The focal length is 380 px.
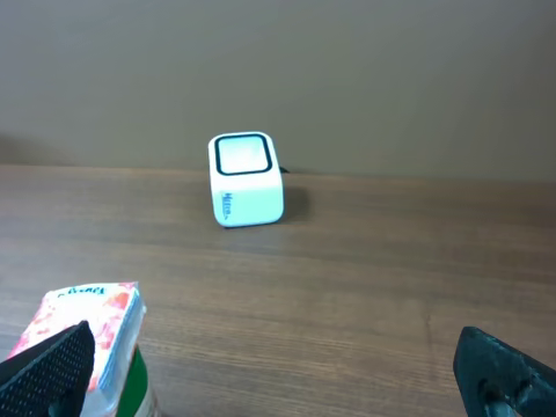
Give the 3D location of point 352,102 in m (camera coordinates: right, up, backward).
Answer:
(0.111, 0.158, -0.561)

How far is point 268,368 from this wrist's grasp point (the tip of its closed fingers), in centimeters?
22.0

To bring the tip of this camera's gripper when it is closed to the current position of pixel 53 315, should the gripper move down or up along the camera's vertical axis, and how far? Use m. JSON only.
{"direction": "down", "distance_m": 0.022}

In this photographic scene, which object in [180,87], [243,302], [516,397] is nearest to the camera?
[516,397]

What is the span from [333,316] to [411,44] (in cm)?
38.5

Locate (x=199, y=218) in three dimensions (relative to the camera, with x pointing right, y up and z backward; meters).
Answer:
(-0.106, -0.013, -0.510)

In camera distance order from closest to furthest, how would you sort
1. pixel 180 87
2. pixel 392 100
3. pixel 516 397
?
pixel 516 397, pixel 392 100, pixel 180 87

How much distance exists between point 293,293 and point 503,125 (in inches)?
16.07

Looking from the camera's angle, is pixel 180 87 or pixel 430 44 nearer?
pixel 430 44

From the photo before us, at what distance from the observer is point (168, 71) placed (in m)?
0.58

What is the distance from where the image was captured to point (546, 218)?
1.576 feet

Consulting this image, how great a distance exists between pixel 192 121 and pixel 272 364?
0.44m

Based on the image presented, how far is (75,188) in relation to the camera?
60.7 centimetres

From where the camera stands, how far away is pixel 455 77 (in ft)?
1.71

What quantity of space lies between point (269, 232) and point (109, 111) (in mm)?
376

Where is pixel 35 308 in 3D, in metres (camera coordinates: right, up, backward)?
(-0.237, -0.098, -0.361)

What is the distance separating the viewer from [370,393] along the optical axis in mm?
275

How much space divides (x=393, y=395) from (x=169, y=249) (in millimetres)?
286

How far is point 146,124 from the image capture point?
63.5cm

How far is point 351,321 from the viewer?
33.7 cm

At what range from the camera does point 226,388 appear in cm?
28.0

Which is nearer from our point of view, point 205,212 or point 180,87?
point 205,212

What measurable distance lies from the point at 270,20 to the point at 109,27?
250 mm

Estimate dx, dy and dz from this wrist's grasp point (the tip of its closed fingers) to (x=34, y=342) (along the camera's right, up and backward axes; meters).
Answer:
(-0.119, -0.031, -0.087)

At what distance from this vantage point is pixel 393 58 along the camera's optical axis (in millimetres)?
522

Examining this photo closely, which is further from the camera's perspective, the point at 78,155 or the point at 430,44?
the point at 78,155

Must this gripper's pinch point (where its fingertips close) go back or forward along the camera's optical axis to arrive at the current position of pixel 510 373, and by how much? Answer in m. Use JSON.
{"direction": "back", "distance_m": 0.021}
